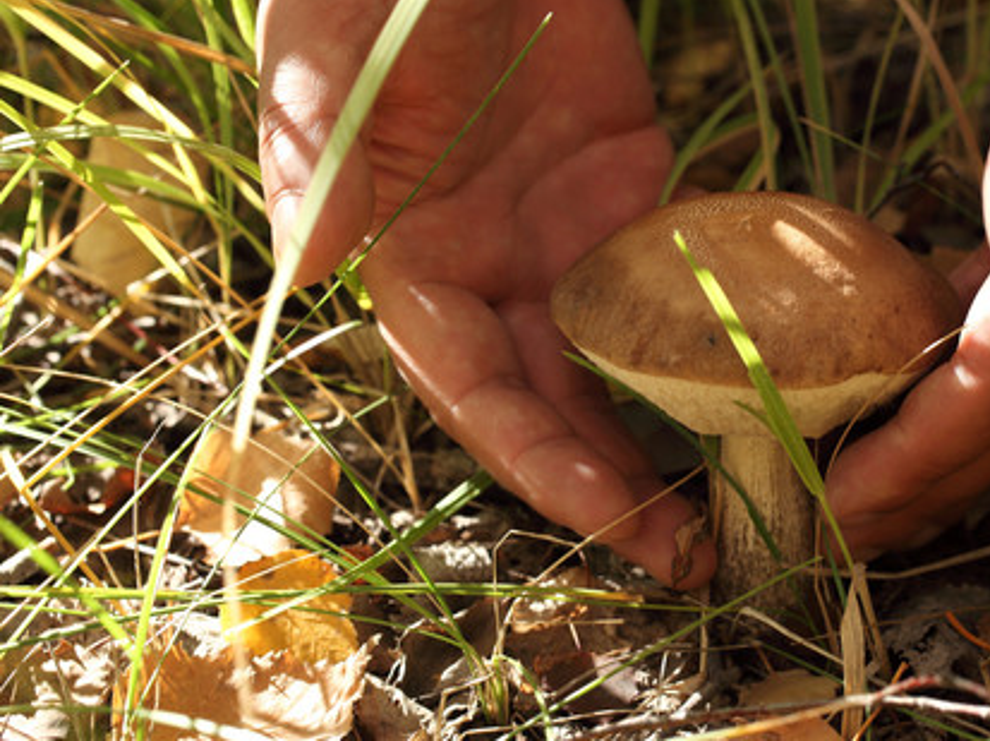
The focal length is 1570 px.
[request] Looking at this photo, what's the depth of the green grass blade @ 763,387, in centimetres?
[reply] I'd estimate 25.8 centimetres.
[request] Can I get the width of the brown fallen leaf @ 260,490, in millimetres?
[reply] Something like 33 millimetres.
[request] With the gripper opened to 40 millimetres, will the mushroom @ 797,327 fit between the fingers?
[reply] no
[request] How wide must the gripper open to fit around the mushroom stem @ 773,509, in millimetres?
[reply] Approximately 19 millimetres.
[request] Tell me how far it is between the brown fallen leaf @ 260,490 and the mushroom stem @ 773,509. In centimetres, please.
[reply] They're about 10.3 centimetres apart.
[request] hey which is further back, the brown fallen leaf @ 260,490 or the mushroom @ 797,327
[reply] That's the brown fallen leaf.
